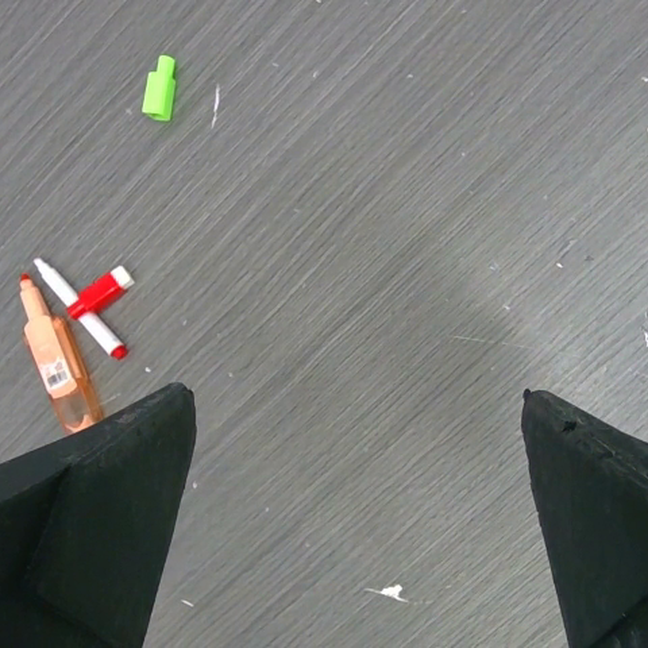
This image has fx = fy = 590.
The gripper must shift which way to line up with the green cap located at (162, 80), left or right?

left

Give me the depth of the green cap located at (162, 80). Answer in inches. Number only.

13.1

